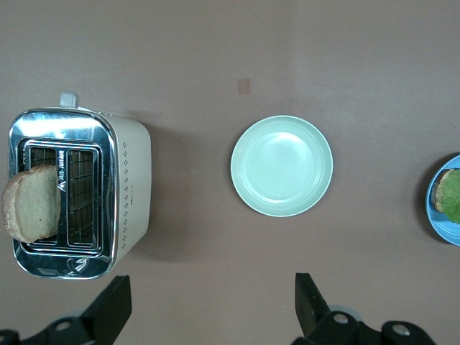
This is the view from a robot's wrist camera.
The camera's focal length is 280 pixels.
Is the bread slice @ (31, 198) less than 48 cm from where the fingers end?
Yep

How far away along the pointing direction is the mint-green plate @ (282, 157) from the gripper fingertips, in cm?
39.8

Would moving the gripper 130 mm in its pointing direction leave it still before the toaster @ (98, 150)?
Yep

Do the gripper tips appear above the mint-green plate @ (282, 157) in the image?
Nope

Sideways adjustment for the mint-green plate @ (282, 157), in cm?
10.9 right

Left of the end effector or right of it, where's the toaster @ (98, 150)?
left

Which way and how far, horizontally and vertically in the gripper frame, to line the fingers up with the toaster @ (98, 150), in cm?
17.5 left, 7.7 up

